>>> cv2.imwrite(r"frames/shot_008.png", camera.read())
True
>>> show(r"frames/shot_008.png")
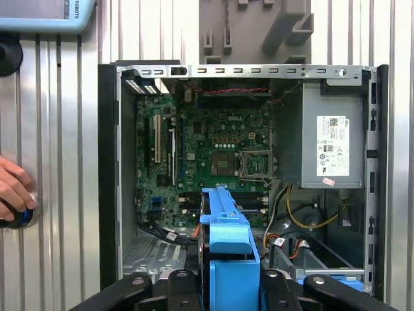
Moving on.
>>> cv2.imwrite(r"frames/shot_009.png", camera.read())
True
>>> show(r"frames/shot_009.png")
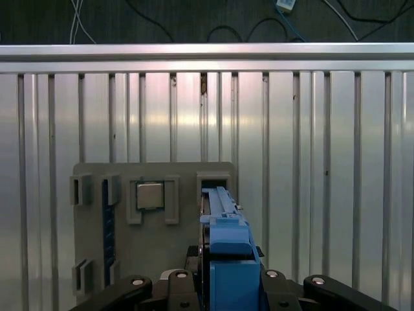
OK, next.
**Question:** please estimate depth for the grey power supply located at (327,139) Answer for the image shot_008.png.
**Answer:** 330 millimeters.

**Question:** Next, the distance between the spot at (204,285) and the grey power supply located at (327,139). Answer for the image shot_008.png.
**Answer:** 280 millimeters.

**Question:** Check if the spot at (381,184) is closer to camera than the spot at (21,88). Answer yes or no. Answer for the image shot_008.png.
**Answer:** Yes.

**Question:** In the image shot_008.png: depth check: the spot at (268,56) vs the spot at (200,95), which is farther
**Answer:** The spot at (268,56).

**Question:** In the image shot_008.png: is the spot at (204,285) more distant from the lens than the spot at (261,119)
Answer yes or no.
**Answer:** No.

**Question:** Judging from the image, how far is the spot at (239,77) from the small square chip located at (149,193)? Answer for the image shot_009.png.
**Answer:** 188 millimeters.

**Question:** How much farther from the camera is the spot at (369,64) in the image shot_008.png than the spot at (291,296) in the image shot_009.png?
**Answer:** 393 millimeters.

